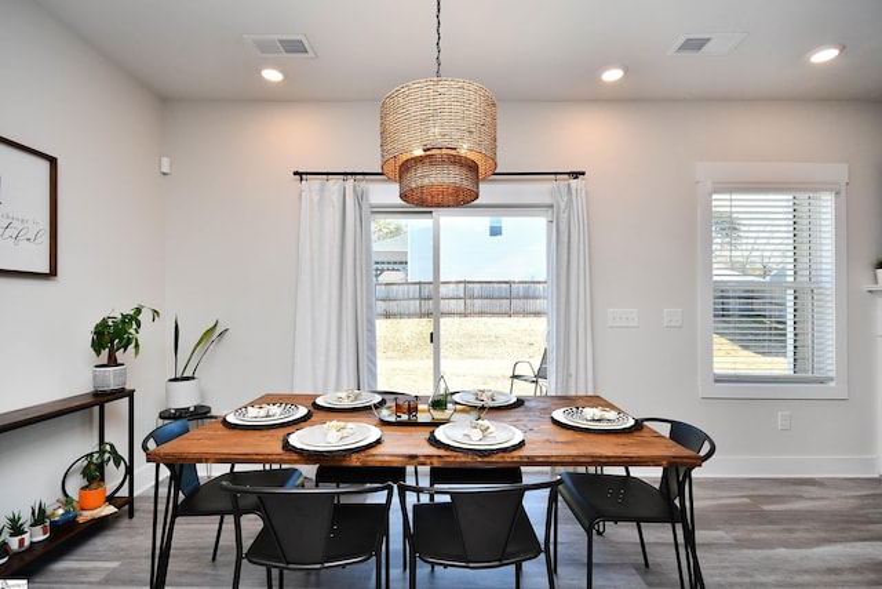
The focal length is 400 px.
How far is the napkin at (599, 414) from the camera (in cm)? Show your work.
Opposite edges: (581, 413), (618, 414)
Real span ≈ 15.9 cm
Apparent span = √((618 - 581)² + (414 - 413)²) = 37 px
Depth = focal length × real span / apparent span = 400 × 15.9 / 37 = 171.9 cm
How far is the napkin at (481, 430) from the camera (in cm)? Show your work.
Opposite edges: (468, 430), (493, 430)
Real span ≈ 9.5 cm
Apparent span = 493 - 468 = 25 px
Depth = focal length × real span / apparent span = 400 × 9.5 / 25 = 152.0 cm
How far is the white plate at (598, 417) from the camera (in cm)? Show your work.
Opposite edges: (550, 417), (637, 419)
Real span ≈ 36.5 cm
Apparent span = √((637 - 550)² + (419 - 417)²) = 87 px
Depth = focal length × real span / apparent span = 400 × 36.5 / 87 = 167.8 cm
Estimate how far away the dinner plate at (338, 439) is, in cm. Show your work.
Opposite edges: (284, 437), (381, 437)
Real span ≈ 34.9 cm
Apparent span = 381 - 284 = 97 px
Depth = focal length × real span / apparent span = 400 × 34.9 / 97 = 143.9 cm
